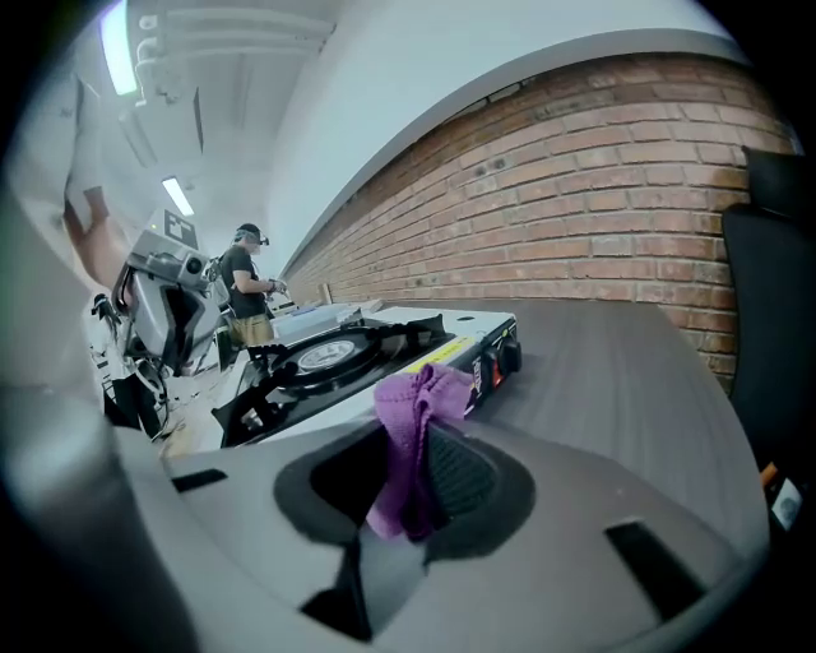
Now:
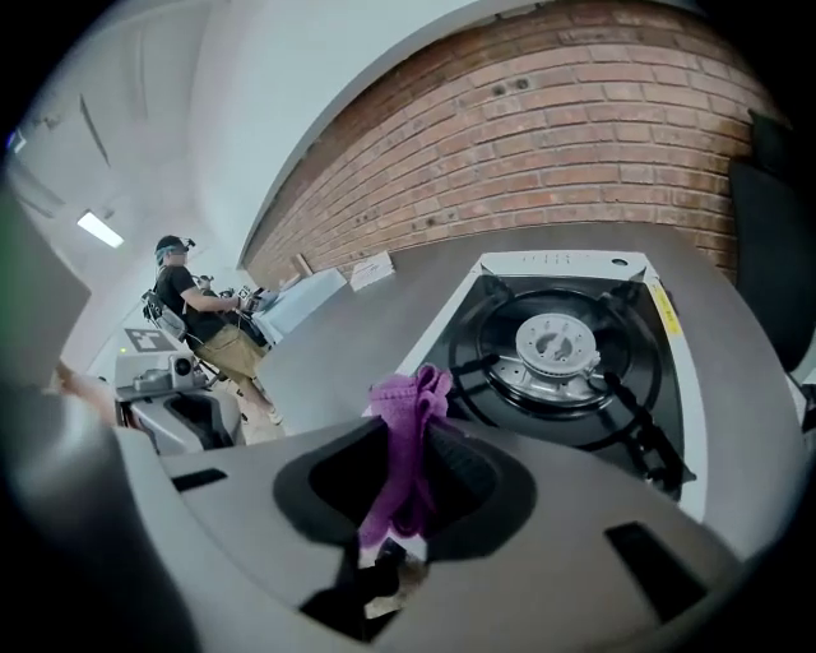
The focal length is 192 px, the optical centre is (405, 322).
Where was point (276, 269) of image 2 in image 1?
[306, 290]
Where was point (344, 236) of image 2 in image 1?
[359, 279]
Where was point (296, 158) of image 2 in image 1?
[337, 206]
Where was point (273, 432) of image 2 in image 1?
hidden
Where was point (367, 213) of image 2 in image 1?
[377, 265]
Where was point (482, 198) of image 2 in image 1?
[458, 268]
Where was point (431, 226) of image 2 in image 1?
[419, 286]
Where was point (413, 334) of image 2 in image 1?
hidden
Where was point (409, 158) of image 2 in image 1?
[410, 226]
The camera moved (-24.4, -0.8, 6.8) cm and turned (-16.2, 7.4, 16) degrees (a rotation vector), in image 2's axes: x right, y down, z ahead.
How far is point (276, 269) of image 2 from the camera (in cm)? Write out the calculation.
Same point in image 1: (306, 290)
Lens distortion: too large to triangulate
Estimated depth ~ 210.8 cm
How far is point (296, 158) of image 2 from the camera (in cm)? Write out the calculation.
Same point in image 1: (337, 206)
Lens distortion: too large to triangulate
Estimated depth ~ 74.3 cm
